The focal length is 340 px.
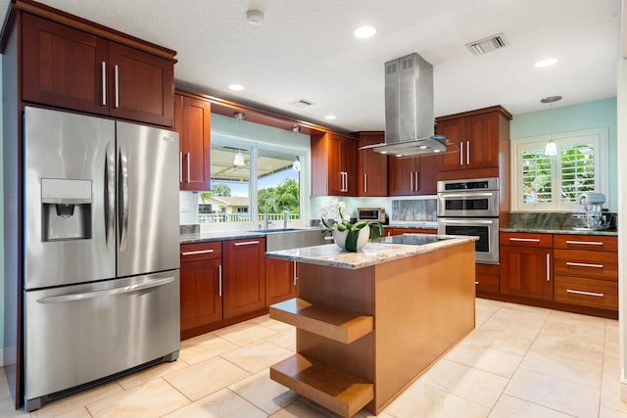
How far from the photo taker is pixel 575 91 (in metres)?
3.83

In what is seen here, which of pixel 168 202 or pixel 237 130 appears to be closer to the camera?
pixel 168 202

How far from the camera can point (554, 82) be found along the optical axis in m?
3.55

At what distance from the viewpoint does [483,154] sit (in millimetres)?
4434

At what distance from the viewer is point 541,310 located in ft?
12.8

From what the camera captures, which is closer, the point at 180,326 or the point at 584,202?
the point at 180,326

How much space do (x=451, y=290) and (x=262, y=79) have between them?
2.66 metres

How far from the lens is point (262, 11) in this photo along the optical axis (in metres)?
2.20

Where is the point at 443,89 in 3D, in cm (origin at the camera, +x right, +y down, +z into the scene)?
(142, -131, 370)

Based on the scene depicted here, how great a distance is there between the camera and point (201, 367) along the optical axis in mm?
2609

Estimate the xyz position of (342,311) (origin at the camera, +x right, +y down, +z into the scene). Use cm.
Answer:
(18, 64, 212)

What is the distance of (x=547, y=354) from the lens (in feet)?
9.00

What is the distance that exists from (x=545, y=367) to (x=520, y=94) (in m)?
2.93

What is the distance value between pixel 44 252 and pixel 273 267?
7.37 feet

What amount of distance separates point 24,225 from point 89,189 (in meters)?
0.40

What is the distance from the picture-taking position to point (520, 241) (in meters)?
4.12

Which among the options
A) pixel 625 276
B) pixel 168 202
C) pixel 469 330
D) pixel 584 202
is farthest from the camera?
pixel 584 202

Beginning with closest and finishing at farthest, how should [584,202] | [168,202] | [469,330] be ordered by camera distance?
[168,202]
[469,330]
[584,202]

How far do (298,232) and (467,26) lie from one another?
2698 millimetres

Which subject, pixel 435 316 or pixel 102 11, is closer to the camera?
pixel 102 11

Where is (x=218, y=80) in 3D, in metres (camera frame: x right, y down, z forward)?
(-0.95, -1.29, 3.40)

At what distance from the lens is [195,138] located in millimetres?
3480

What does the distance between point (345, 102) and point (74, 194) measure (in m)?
2.99
